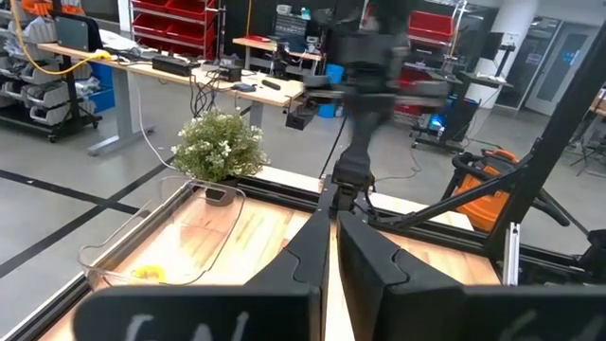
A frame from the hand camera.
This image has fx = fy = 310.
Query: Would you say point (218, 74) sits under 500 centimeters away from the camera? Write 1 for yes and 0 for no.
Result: 1
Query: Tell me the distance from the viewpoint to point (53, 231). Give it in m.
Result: It's about 1.668 meters away.
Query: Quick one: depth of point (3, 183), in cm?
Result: It's about 193.9 centimeters away.
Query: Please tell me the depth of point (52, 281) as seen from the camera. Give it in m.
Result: Somewhere near 1.403 meters.
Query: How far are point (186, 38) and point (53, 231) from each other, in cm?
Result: Approximately 356.8 centimeters.
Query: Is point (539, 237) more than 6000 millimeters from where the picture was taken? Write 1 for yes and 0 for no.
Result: 0
